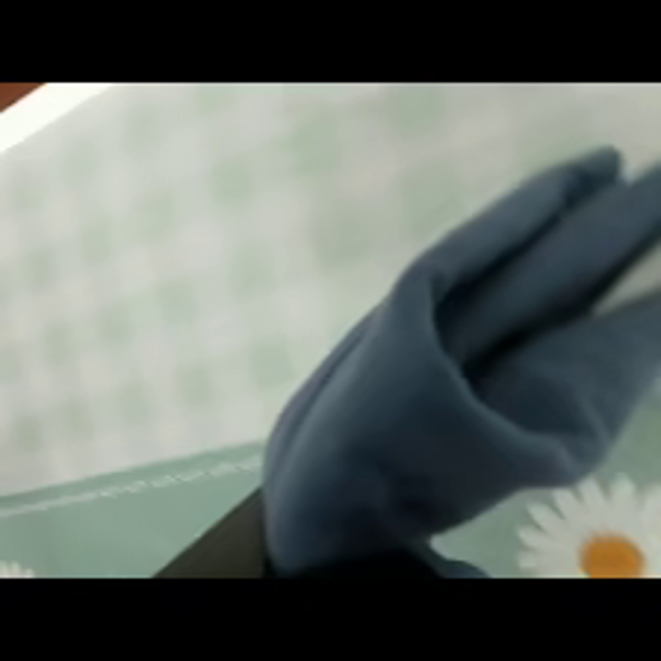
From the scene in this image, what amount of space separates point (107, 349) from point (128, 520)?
171 mm

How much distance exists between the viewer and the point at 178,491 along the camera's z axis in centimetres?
63.0

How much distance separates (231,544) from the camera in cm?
14.7

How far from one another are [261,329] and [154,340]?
112 millimetres

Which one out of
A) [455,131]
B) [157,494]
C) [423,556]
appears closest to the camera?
[423,556]

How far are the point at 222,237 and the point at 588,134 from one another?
286mm

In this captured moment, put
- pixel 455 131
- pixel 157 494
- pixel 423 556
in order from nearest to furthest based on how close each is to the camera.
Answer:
1. pixel 423 556
2. pixel 455 131
3. pixel 157 494

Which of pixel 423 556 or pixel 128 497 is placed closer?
pixel 423 556

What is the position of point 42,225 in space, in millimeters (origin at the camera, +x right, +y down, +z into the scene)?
(-243, -141, 674)

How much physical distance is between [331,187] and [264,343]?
0.14 meters

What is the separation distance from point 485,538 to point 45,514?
0.47 meters

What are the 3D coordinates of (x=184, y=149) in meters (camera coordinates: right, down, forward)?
(-0.088, -0.188, 0.582)

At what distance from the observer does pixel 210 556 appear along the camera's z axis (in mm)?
140

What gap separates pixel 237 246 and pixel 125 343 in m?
0.15

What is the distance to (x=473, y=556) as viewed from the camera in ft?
1.65

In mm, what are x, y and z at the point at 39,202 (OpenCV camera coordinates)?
(-245, -164, 672)

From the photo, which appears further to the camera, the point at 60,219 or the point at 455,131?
the point at 60,219

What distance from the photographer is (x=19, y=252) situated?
2.274ft

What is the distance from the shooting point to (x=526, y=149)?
0.44 meters

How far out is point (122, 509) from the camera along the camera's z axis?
0.67m

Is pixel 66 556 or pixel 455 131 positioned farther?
pixel 66 556

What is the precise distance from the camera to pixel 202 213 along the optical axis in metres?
0.58

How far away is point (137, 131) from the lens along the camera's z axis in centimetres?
60.5
